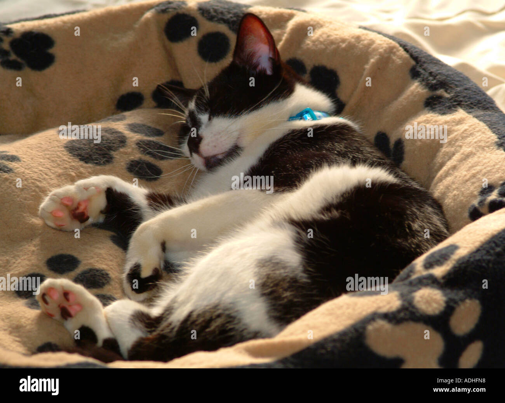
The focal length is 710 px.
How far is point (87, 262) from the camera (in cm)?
49.1
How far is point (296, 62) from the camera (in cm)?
63.5
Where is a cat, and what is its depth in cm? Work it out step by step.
Pixel: (243, 225)
Edges: (52, 316), (377, 149)
Size in pixels = √((377 − 52)² + (316 − 149)²) = 365 px
Actual size ≈ 24.3 cm
Depth = focal length × actual size ÷ size in pixels = 710 × 24.3 ÷ 365 = 47.3 cm
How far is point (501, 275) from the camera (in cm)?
39.5
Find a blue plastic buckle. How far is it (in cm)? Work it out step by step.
Pixel: (309, 115)
Edges: (289, 117), (328, 114)
Size in pixels = √((328 − 289)² + (117 − 114)²) = 39 px
Actual size ≈ 3.0 cm
Depth = focal length × actual size ÷ size in pixels = 710 × 3.0 ÷ 39 = 54.6 cm
